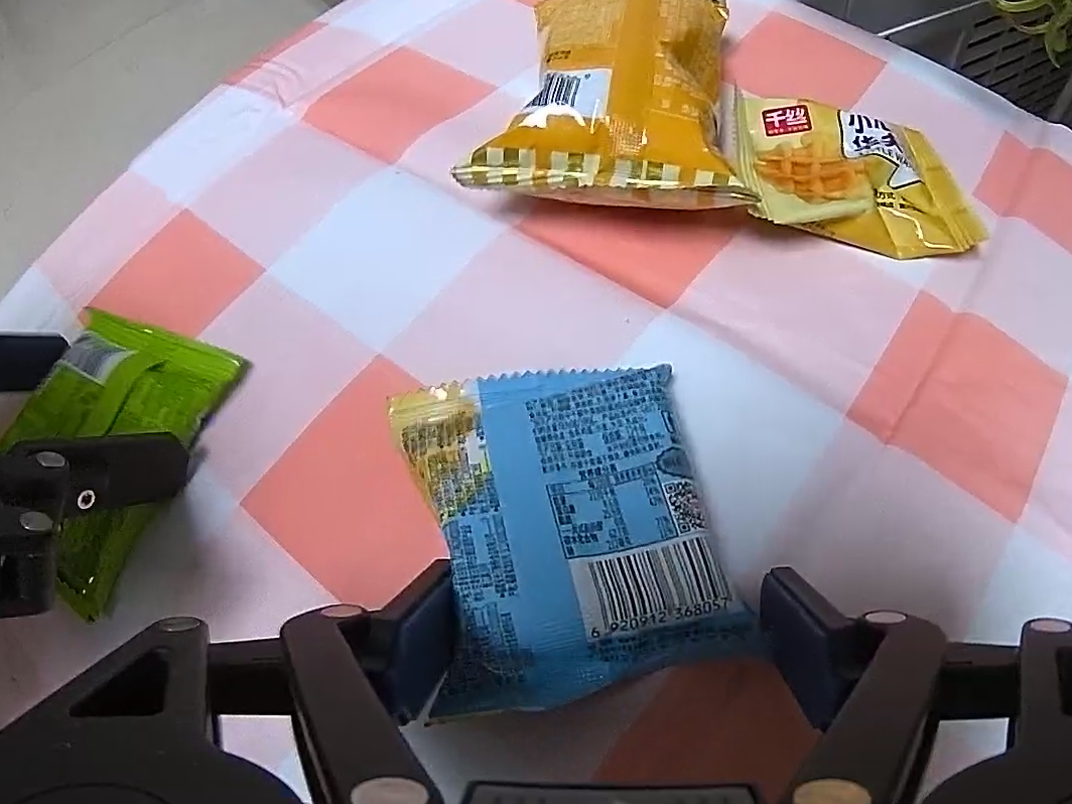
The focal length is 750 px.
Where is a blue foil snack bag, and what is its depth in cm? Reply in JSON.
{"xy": [558, 483], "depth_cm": 14.3}
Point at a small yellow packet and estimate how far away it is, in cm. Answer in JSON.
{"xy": [837, 173], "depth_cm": 21.2}
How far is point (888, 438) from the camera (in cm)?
18.3
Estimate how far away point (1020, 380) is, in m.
0.19
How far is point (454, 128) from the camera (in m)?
0.25
